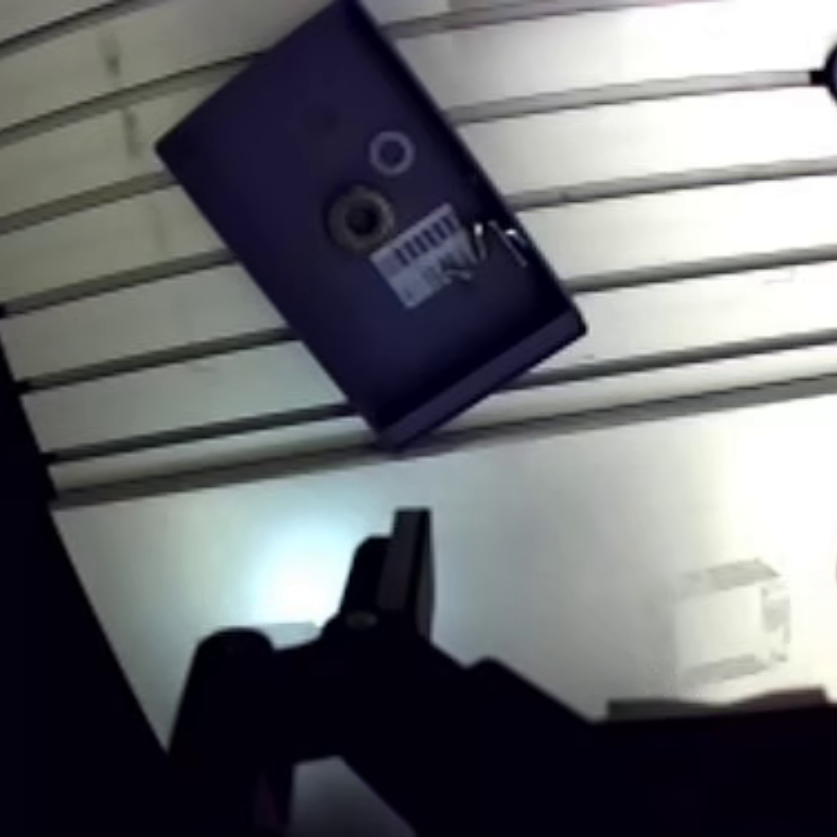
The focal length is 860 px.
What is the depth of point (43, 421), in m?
0.482
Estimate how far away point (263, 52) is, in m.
0.371
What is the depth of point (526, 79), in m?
0.408
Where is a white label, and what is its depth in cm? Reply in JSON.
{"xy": [419, 241], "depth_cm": 43.6}
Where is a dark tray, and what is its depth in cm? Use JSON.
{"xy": [254, 159], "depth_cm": 41.5}
